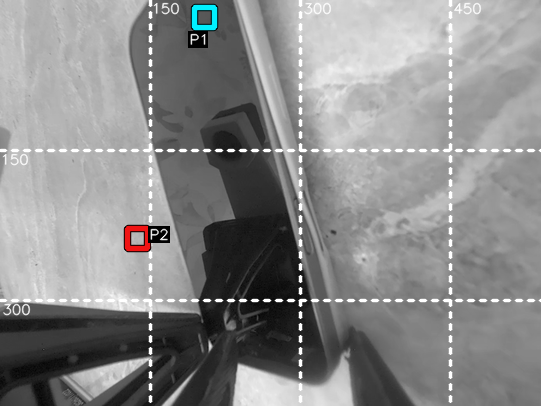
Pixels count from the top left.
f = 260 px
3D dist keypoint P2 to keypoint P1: 12.9cm
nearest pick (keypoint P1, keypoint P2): Keypoint P1
